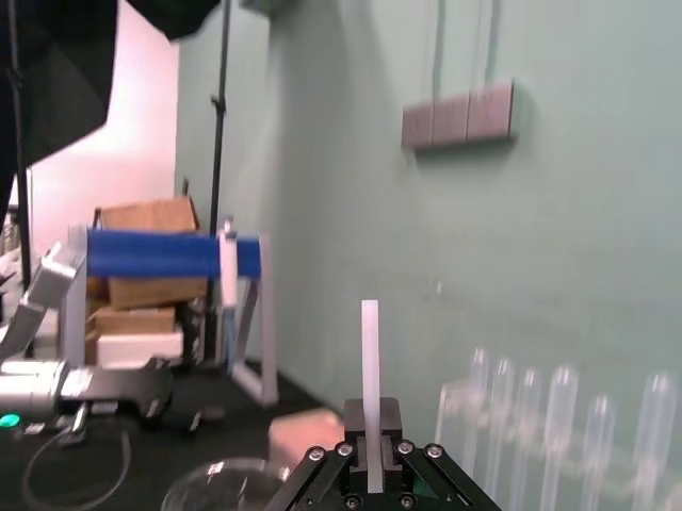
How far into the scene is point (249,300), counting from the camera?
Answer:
76.4 cm
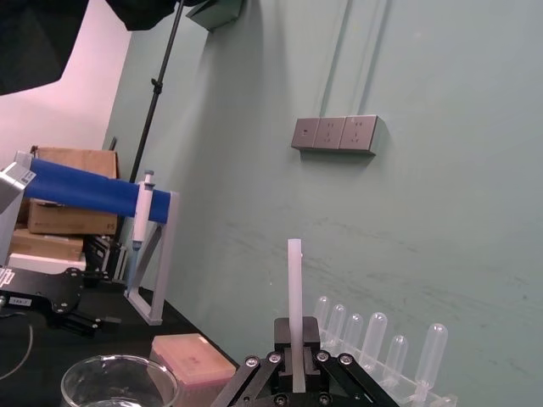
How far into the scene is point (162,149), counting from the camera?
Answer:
168.9 cm
